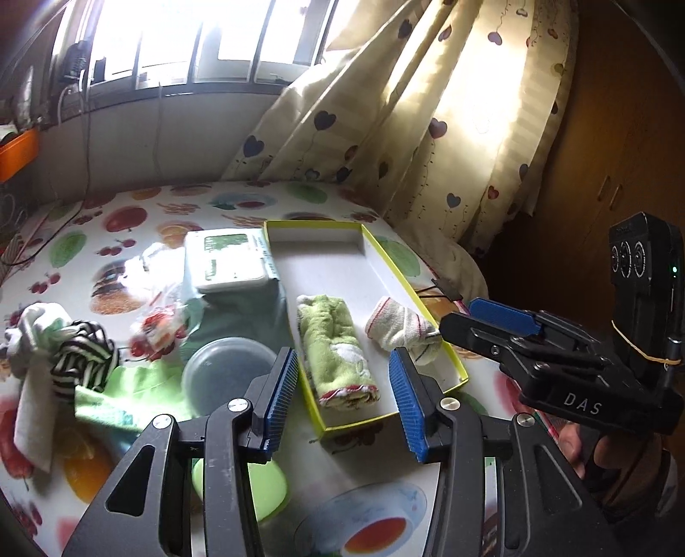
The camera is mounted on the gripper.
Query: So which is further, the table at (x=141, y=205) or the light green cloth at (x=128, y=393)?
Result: Looks like the table.
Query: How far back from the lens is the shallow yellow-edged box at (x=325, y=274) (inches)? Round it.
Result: Around 13 inches.
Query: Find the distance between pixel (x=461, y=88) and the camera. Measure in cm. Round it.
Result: Its depth is about 52 centimeters.
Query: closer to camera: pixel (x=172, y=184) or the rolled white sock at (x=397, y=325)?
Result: The nearer one is the rolled white sock at (x=397, y=325).
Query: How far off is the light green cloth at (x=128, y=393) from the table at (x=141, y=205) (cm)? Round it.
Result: Roughly 37 centimeters.
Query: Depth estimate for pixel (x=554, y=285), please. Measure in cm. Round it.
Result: About 71 centimeters.
